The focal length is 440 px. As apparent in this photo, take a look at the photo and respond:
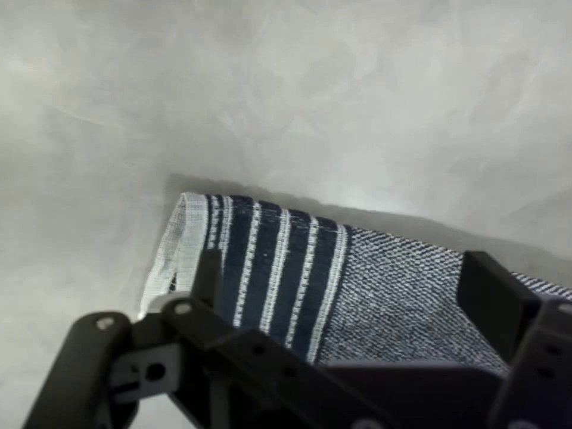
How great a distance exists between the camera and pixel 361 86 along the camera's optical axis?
0.923 ft

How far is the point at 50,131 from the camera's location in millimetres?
261

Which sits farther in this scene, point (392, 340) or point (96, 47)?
point (392, 340)

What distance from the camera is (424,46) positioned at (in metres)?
0.278

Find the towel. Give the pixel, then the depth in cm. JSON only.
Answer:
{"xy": [393, 286], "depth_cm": 30.5}

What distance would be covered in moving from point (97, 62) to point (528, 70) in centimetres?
27.2

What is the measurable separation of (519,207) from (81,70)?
0.314 m

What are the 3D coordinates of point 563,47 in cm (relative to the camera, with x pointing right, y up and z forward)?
(17.9, 10.7, 29.3)

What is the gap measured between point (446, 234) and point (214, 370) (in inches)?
10.85

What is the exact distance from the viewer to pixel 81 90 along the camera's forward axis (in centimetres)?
25.5

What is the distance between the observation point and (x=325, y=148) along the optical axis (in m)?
0.293

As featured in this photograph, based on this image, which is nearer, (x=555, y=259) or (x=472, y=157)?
(x=472, y=157)

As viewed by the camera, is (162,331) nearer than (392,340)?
Yes

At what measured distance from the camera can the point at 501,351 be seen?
135 mm

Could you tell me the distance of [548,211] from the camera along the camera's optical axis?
0.340 metres

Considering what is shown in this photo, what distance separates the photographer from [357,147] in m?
0.297

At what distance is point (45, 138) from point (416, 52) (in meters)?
0.236

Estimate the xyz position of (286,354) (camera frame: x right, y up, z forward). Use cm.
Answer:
(0.0, -2.9, 9.1)
